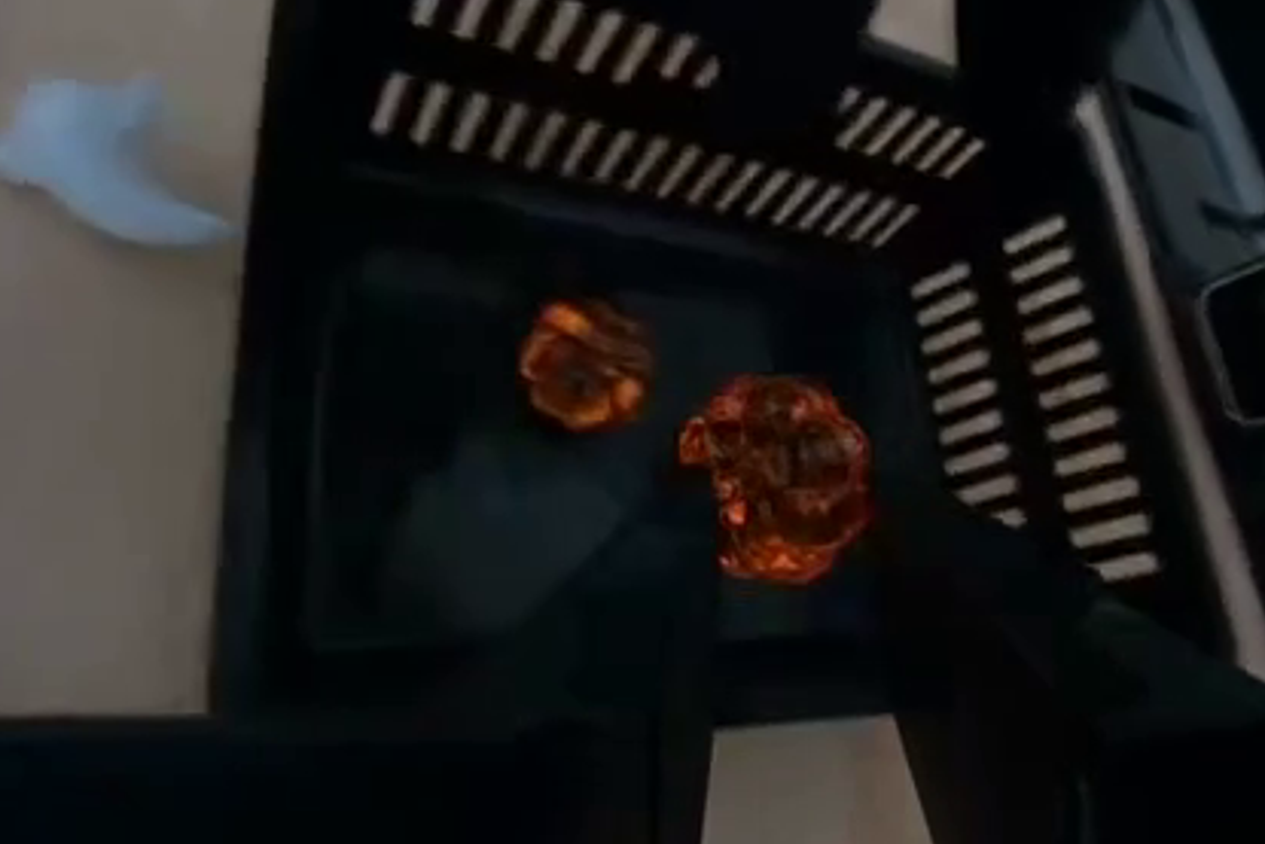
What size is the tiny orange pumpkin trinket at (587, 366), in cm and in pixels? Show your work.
True size ≈ 2.3 cm
Edge pixels: (527, 336), (644, 395)
Apparent size = √((644 - 527)² + (395 - 336)²) = 131 px
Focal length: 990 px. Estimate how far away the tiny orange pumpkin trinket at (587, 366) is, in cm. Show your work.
Depth = focal length × true size / apparent size = 990 × 2.3 / 131 = 17.4 cm
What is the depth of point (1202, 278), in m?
0.29
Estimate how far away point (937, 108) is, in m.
0.19
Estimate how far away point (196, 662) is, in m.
0.13
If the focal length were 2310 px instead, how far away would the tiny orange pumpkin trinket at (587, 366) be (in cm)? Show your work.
Depth = focal length × true size / apparent size = 2310 × 2.3 / 131 = 40.6 cm
